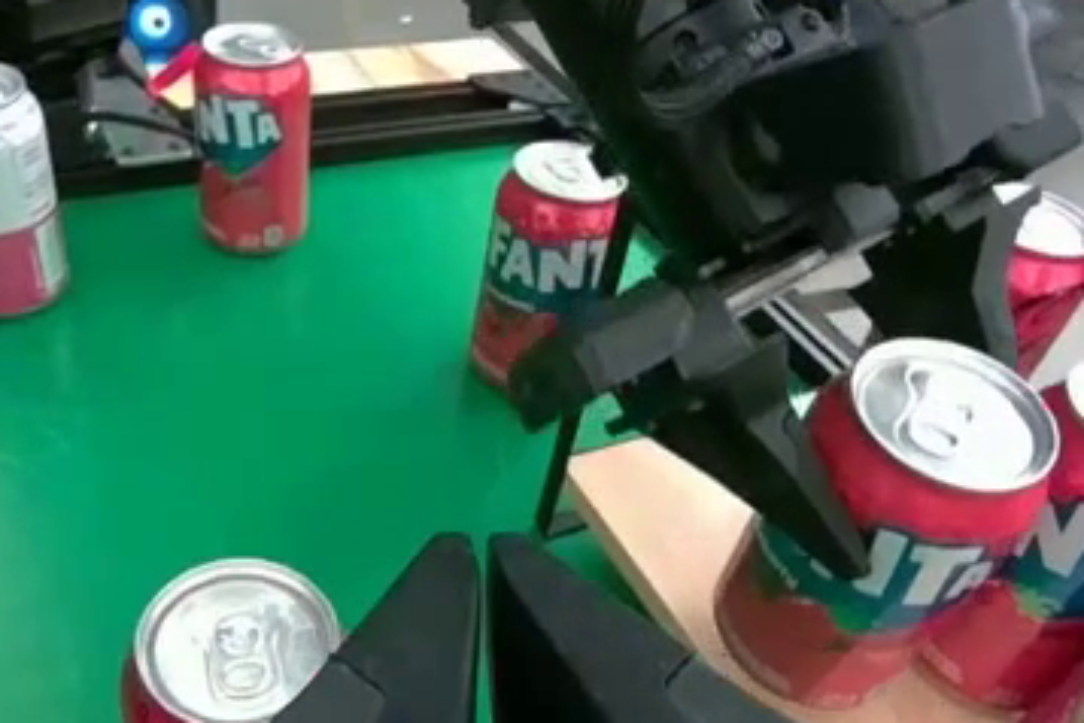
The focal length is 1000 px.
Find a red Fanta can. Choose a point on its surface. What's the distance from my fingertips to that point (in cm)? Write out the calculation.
Where the fingertips would meet: pixel (499, 587), depth ~ 10.9 cm
Red Fanta can: pixel (250, 71), depth ~ 52.7 cm
Forward = object depth - fingertip depth = 52.7 - 10.9 = 41.8 cm
Right of the fingertips ~ -9.2 cm
Down from the fingertips ~ -20.3 cm
Total distance = sqrt(forward**2 + right**2 + down**2) = sqrt(41.8**2 + (-9.2)**2 + (-20.3)**2) = 47.4 cm
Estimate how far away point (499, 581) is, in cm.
9.2
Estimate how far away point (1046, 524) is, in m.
0.31
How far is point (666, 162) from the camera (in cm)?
27.6
